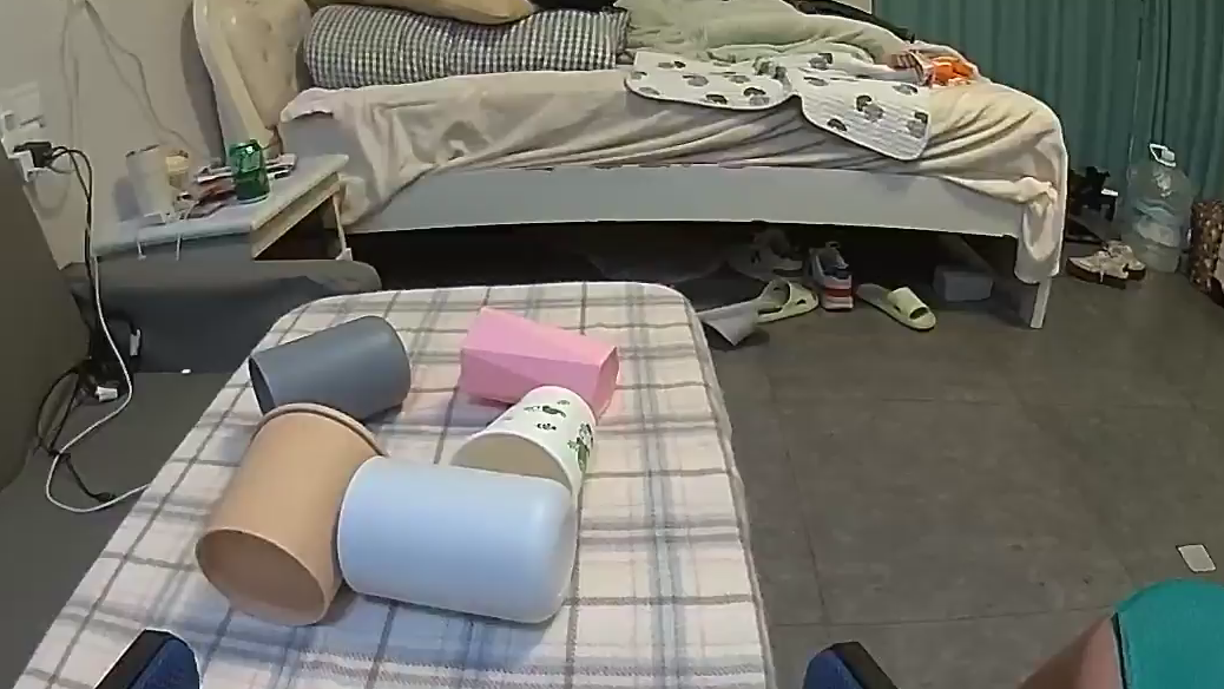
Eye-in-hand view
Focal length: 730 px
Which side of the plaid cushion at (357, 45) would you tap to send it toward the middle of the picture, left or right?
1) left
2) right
1
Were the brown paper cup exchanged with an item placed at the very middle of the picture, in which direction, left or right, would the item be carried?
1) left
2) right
1
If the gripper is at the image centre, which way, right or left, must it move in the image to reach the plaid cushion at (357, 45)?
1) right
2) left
2
